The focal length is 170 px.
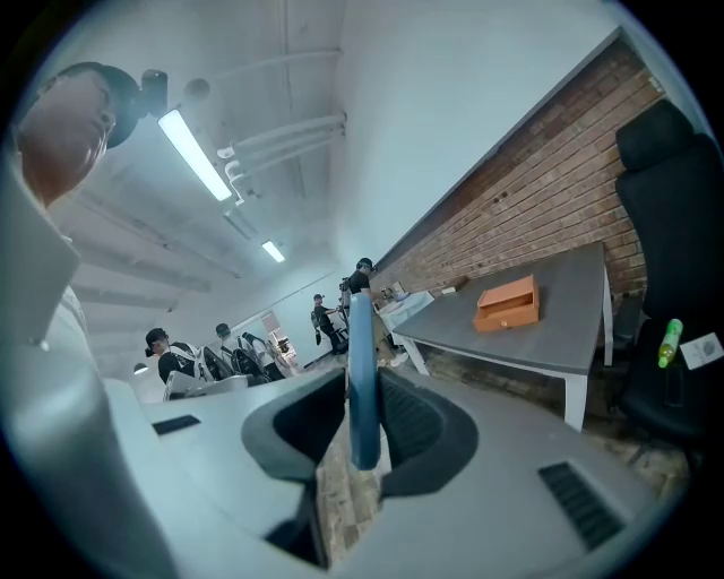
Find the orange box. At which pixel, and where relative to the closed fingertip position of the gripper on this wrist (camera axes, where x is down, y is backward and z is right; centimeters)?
(507, 303), offset (1.5, -46.1, 59.1)

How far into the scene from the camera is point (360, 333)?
0.109 m

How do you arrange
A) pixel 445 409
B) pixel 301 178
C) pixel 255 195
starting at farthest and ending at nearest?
1. pixel 301 178
2. pixel 255 195
3. pixel 445 409

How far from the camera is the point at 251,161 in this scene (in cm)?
129.4

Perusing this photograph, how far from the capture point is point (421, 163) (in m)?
1.032

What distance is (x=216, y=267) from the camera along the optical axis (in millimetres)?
3452

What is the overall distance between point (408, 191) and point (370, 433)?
1.561m

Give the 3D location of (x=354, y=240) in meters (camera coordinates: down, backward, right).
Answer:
(-0.866, -3.105, -0.152)

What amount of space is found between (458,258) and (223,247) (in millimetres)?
4149

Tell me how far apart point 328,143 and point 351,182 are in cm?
59.3

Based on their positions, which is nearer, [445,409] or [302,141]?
[445,409]

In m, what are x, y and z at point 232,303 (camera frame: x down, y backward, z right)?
(0.512, -4.428, -3.949)

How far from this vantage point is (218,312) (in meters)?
4.259

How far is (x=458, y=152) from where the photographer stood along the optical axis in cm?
75.6

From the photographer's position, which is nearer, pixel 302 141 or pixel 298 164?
pixel 302 141

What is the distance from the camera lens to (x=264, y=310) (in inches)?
181.68

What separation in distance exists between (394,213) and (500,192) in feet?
3.365

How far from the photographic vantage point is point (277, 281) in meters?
4.734
